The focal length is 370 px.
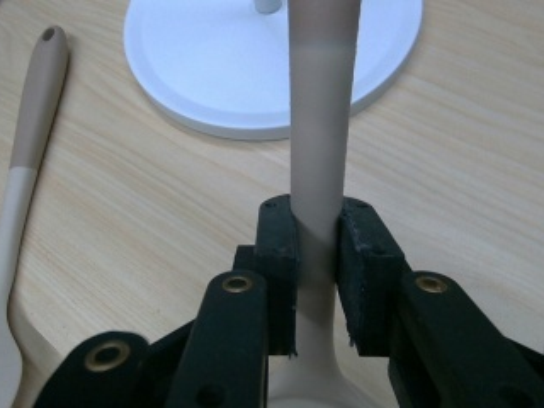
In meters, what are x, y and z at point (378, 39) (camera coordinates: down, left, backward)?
(-0.105, -0.068, -0.233)

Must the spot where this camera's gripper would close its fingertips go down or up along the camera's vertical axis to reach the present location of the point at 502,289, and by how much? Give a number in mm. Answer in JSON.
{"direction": "down", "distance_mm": 34}

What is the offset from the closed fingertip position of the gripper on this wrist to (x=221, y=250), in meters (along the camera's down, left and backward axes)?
(0.017, 0.039, -0.093)

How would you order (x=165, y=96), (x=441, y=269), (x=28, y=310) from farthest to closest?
(x=165, y=96) → (x=28, y=310) → (x=441, y=269)

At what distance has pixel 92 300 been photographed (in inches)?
8.03

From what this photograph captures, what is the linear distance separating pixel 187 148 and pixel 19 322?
5.32 inches

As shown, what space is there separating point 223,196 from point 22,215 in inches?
4.91

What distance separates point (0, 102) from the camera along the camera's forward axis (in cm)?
26.9

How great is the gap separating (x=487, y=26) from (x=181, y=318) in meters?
0.26

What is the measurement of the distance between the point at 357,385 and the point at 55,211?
0.20m

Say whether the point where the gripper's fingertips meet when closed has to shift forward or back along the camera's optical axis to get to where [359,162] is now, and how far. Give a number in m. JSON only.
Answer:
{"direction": "forward", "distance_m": 0.102}

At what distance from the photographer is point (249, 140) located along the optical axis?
229mm

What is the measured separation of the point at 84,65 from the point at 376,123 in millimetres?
214

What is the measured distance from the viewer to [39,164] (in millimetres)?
243

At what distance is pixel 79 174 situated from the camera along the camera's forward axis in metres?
0.24

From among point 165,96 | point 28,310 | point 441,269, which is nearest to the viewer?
point 441,269

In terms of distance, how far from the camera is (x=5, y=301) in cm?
20.9

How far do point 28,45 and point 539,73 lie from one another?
1.187ft

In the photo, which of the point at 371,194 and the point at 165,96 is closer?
the point at 371,194

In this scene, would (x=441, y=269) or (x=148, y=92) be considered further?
(x=148, y=92)

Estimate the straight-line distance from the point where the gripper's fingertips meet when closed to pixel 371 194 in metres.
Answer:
0.10

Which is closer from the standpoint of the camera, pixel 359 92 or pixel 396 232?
pixel 396 232

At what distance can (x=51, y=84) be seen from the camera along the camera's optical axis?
0.25 m

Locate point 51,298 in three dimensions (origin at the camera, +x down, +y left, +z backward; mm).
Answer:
(53, 123, -208)

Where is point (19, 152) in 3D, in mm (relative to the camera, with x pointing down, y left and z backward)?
(-33, 159, -235)

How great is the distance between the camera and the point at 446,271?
0.18 m

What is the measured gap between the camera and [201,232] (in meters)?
0.21
